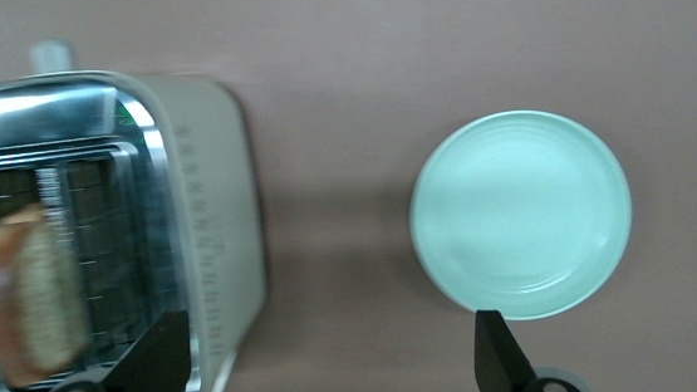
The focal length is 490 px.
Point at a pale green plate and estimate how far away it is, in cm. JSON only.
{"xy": [520, 206], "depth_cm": 46.8}
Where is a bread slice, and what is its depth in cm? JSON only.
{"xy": [24, 277], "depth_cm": 28.2}
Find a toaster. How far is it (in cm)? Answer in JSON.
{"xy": [129, 166], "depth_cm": 30.3}
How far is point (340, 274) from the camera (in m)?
0.49
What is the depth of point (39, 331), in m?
0.29
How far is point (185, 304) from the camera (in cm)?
31.3
